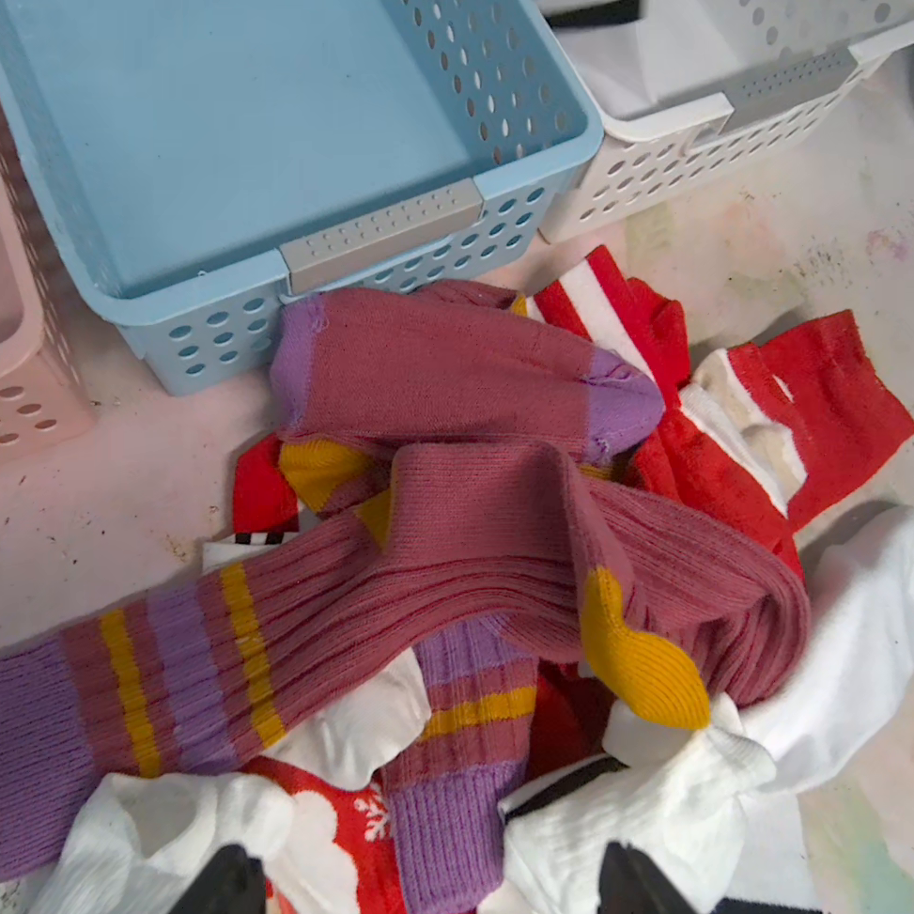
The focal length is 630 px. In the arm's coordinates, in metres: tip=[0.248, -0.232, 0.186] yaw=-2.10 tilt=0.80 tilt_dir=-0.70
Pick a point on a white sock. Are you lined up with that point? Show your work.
White sock: pixel (876, 580)
Going straight down, the gripper lands at: (367, 772)
Offset right in the image ≈ 0.228 m
Offset up in the image ≈ 0.071 m
Image right, in the arm's axes = (cos(yaw), sin(yaw)) = (cos(-2.10), sin(-2.10)) = (-0.505, -0.863)
Image up, in the arm's axes = (-sin(yaw), cos(yaw)) = (0.863, -0.505)
Move = offset right × image right + offset up × image up = 0.228 × (-0.505, -0.863) + 0.071 × (0.863, -0.505) = (-0.054, -0.233) m
Goal = tip + move = (0.248, -0.232) + (-0.054, -0.233) = (0.194, -0.465) m
Distance to move = √((-0.054)² + (-0.233)²) = 0.239 m
Lined up (within 0.02 m)? 0.239 ≥ 0.02, so no
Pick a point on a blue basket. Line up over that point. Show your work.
Blue basket: pixel (300, 110)
Going straight down, the gripper lands at: (367, 772)
Offset right in the image ≈ -0.042 m
Offset up in the image ≈ 0.300 m
Image right, in the arm's axes = (cos(yaw), sin(yaw)) = (cos(-2.10), sin(-2.10)) = (-0.505, -0.863)
Image up, in the arm's axes = (-sin(yaw), cos(yaw)) = (0.863, -0.505)
Move = offset right × image right + offset up × image up = -0.042 × (-0.505, -0.863) + 0.300 × (0.863, -0.505) = (0.280, -0.115) m
Goal = tip + move = (0.248, -0.232) + (0.280, -0.115) = (0.528, -0.347) m
Distance to move = √(0.280² + (-0.115)²) = 0.303 m
Lined up before the move (within 0.02 m)? 0.303 ≥ 0.02, so no
